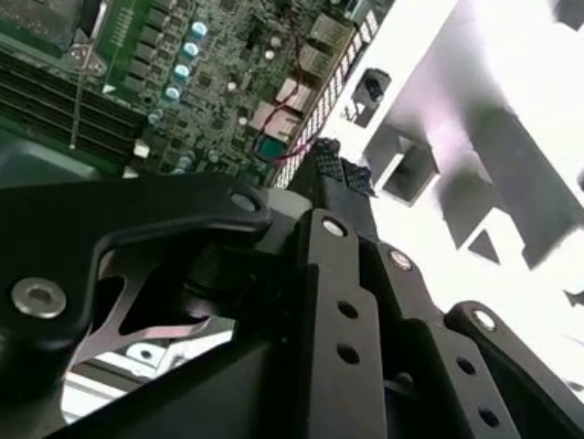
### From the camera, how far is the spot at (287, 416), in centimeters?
Estimated at 7.3 cm.

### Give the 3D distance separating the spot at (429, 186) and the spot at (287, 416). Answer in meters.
It's about 0.296 m.

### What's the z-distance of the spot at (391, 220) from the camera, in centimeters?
The spot at (391, 220) sits about 41.9 cm away.

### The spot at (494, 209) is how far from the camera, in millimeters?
Around 361 mm.

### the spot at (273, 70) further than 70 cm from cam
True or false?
False

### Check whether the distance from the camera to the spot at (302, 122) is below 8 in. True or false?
False

